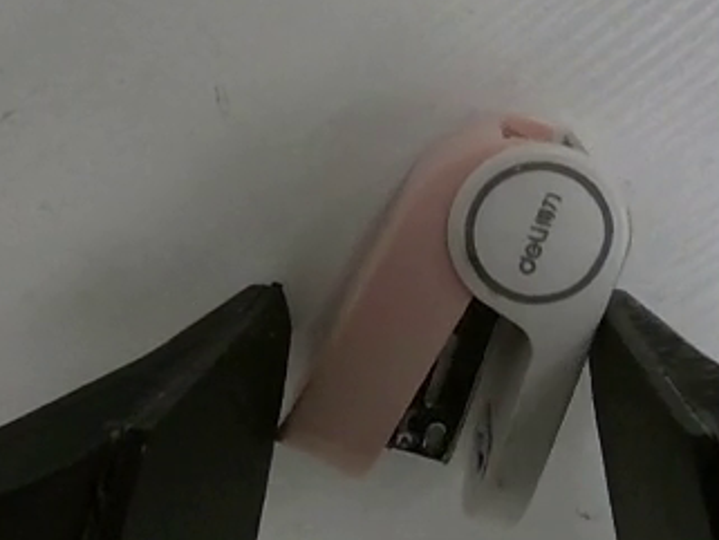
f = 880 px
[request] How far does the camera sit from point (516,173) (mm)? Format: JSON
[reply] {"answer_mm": 119}
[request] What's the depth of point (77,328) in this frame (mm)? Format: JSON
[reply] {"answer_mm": 157}
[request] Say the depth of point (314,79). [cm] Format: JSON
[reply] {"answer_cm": 14.1}
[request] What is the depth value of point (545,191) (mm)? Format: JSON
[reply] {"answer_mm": 119}
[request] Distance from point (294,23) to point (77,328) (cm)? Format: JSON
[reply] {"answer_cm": 6.4}
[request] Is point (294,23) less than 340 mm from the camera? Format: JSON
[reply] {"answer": true}
